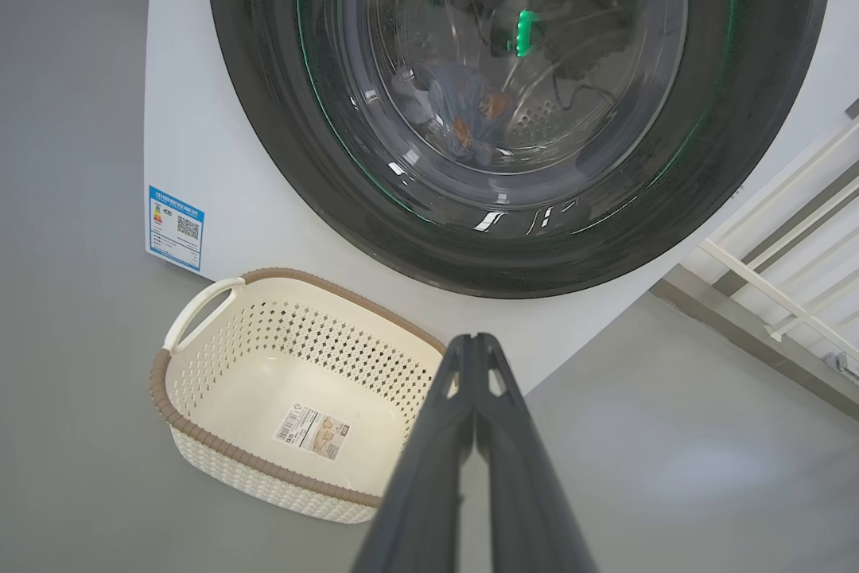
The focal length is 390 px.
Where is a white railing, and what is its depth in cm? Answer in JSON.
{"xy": [850, 238], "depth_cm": 119.9}
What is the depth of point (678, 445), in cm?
79.4
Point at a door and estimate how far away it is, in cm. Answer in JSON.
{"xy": [359, 192], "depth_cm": 36.9}
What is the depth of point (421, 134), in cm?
41.5
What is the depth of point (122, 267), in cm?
47.0
